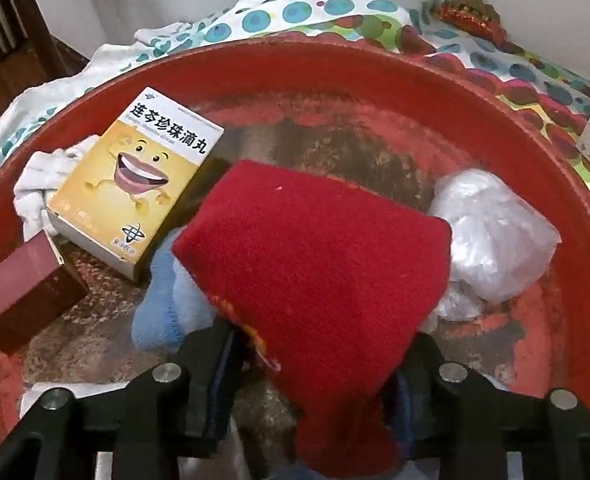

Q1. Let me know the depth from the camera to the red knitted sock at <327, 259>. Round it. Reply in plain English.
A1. Roughly 3 inches.

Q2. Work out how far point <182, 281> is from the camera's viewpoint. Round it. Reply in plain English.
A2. 5 inches, roughly.

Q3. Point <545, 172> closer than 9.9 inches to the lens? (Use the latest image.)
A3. yep

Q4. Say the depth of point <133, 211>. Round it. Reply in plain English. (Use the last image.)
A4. I'd say 6 inches.

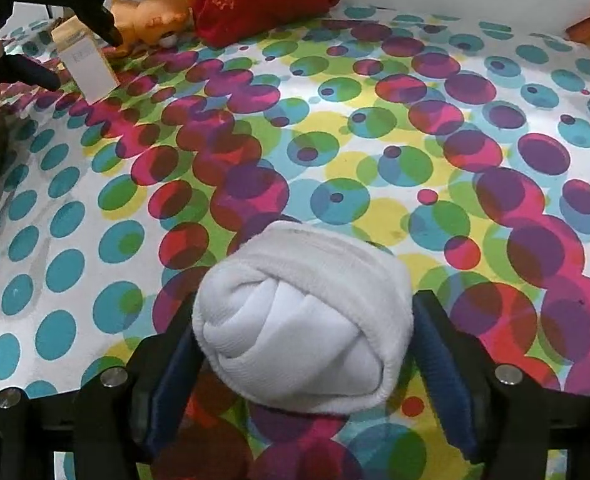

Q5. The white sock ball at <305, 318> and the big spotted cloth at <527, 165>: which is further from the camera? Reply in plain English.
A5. The big spotted cloth is the farther one.

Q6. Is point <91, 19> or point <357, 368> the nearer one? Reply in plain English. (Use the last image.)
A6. Closer: point <357, 368>

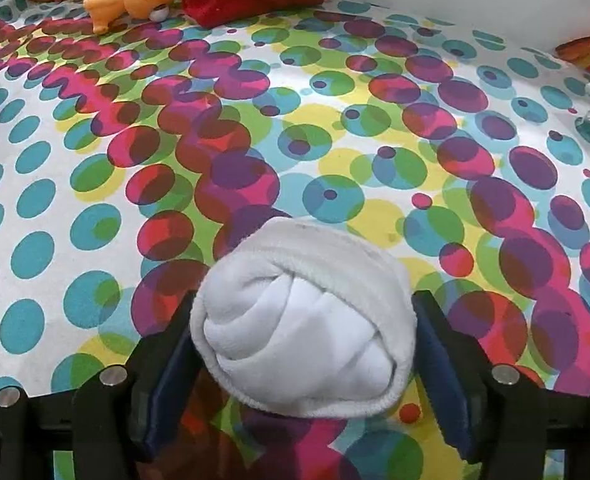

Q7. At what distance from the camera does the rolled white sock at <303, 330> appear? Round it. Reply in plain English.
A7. About 3 inches from the camera.

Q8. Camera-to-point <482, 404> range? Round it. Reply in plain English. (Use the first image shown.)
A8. I'd say 3 inches.

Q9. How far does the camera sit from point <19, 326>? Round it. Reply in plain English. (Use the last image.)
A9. 5 inches.

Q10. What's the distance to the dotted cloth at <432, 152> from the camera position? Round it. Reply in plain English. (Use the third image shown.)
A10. The depth is 6 inches.

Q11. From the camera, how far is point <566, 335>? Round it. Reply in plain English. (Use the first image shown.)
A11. It's roughly 5 inches from the lens.

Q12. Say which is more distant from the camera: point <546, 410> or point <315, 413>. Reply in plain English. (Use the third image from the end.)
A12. Point <315, 413> is further.

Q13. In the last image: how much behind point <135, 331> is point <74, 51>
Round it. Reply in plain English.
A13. 4 inches farther.

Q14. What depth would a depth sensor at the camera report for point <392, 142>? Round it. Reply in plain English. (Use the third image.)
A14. 7 inches.

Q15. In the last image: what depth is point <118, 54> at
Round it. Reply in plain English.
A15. Looks like 9 inches.

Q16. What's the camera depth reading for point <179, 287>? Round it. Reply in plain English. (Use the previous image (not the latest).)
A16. That's 6 inches.

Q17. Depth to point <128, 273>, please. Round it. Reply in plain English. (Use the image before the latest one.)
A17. I'd estimate 6 inches.

